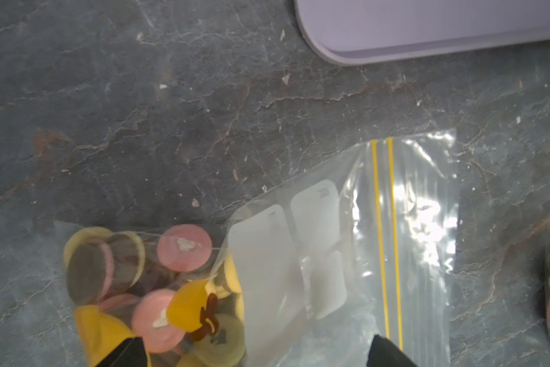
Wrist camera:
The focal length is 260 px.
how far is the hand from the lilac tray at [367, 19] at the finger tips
192 millimeters
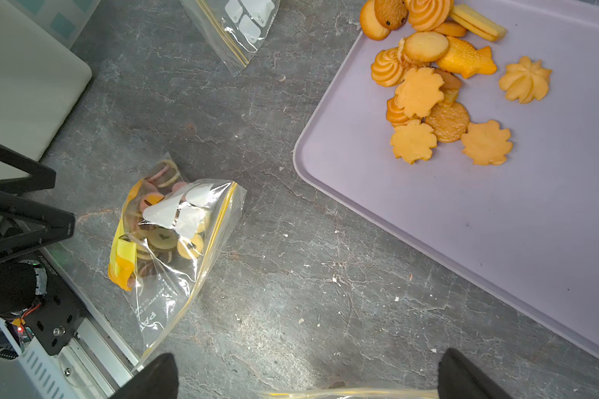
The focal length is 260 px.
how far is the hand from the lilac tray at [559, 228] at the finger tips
277 millimeters
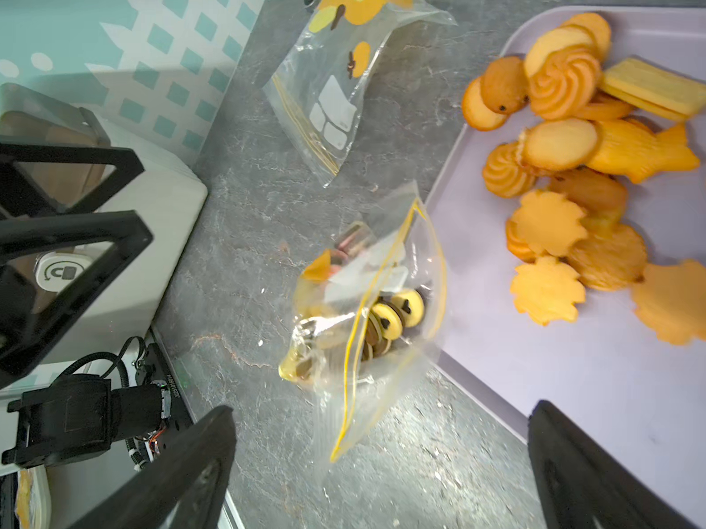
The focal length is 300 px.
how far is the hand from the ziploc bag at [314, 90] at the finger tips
336 millimeters
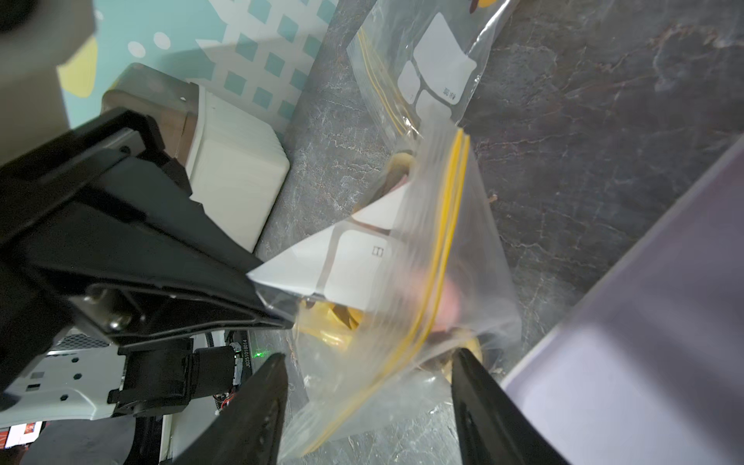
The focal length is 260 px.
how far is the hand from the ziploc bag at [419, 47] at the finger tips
196 millimeters
